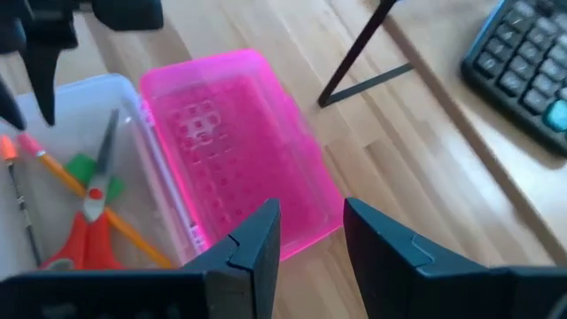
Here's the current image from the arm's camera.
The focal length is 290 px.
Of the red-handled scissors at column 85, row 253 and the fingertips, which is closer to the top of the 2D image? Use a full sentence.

The fingertips are nearer the top of the 2D image than the red-handled scissors at column 85, row 253.

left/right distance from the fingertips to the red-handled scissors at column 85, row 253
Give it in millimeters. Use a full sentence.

The lateral offset of the red-handled scissors at column 85, row 253 from the gripper fingertips is 180 mm left.

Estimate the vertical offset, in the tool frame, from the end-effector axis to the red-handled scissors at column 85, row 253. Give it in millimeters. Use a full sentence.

The up/down offset of the red-handled scissors at column 85, row 253 from the tool axis, in the gripper frame, is 100 mm down.

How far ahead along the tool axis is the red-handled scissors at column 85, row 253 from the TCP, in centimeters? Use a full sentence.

The gripper's remaining advance to be level with the red-handled scissors at column 85, row 253 is 9.9 cm.

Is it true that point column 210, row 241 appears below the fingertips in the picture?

Yes.

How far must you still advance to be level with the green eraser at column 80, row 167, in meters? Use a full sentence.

Along the gripper's pointing direction, the green eraser at column 80, row 167 lies ahead of the fingertips by 0.143 m.

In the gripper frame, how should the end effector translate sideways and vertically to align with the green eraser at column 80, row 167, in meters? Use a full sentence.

The sideways and vertical offset from the gripper's axis to the green eraser at column 80, row 167 is 0.199 m left and 0.040 m down.

